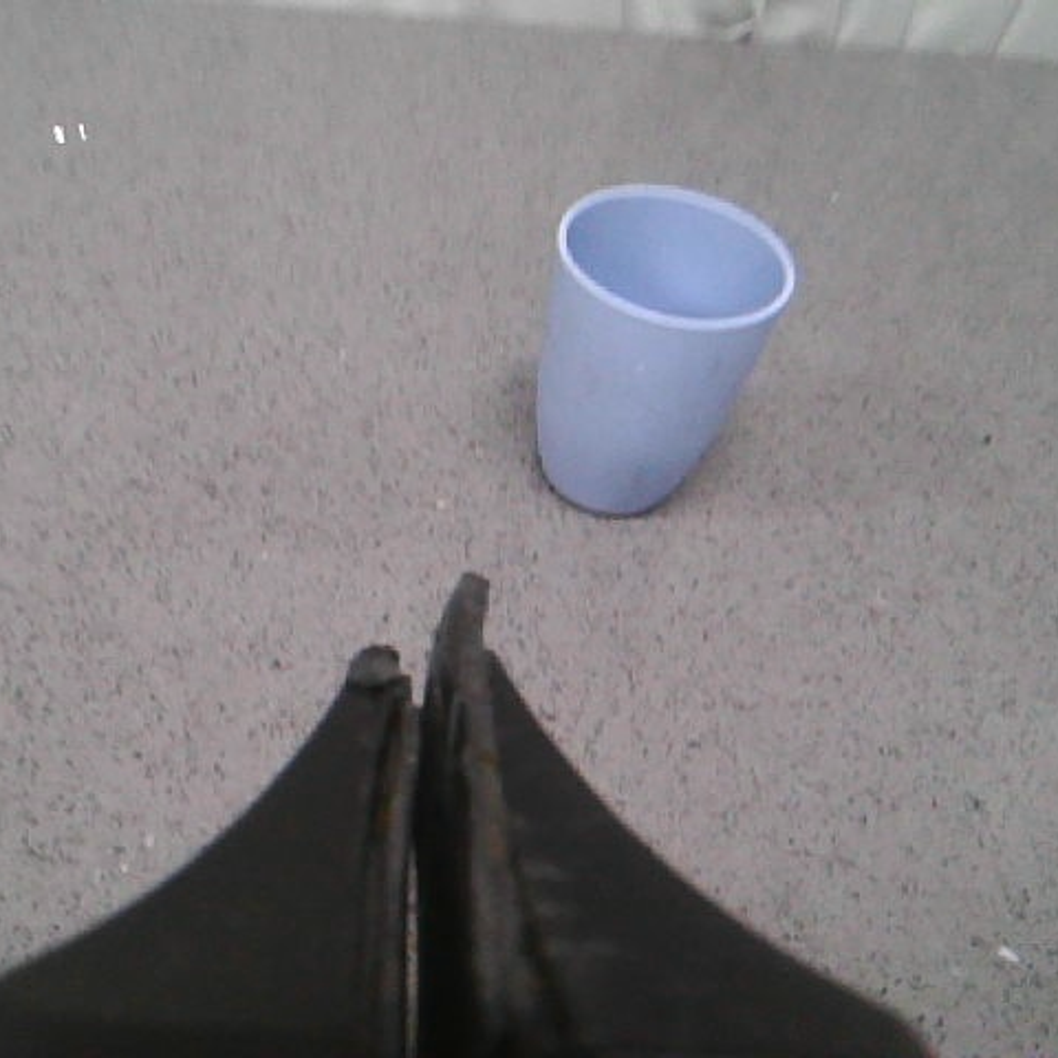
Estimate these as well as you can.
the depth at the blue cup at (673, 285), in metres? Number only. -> 0.402
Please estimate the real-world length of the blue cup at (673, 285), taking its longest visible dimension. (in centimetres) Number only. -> 11.7
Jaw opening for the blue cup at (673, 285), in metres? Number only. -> 0.069
